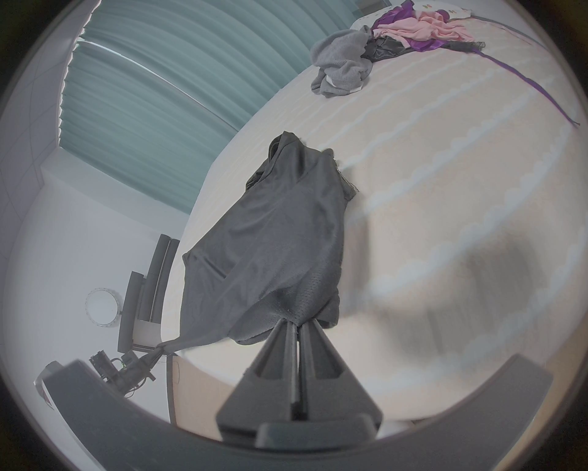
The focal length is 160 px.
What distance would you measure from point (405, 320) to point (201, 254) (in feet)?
1.568

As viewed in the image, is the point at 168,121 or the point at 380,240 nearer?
the point at 380,240

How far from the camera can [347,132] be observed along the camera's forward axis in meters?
0.215

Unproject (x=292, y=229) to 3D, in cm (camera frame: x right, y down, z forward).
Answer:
(-0.1, -0.7, 19.7)

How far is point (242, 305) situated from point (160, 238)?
246.1 centimetres

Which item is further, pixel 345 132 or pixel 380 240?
pixel 345 132

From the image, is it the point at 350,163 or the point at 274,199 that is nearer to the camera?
the point at 350,163

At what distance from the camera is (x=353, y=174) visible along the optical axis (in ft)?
0.585

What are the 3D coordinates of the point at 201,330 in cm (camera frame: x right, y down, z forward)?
(-18.7, 19.1, 26.6)

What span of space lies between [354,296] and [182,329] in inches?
18.98

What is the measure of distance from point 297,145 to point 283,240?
0.578ft

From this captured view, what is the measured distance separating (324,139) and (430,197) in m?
0.202

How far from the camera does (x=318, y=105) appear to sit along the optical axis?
0.322 metres

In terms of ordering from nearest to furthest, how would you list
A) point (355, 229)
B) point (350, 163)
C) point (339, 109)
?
point (355, 229) → point (350, 163) → point (339, 109)

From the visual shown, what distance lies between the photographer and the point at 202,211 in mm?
666

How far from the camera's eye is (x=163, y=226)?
1.938 metres

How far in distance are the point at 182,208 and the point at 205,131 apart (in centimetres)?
140.9

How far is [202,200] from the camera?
79.9cm

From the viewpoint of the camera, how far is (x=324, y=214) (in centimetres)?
16.5

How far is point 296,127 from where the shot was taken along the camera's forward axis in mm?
343

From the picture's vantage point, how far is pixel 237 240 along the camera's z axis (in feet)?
0.997

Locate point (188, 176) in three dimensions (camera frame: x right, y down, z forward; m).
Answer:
(-1.358, -0.767, 1.754)

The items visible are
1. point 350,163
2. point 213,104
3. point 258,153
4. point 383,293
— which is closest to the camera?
point 383,293
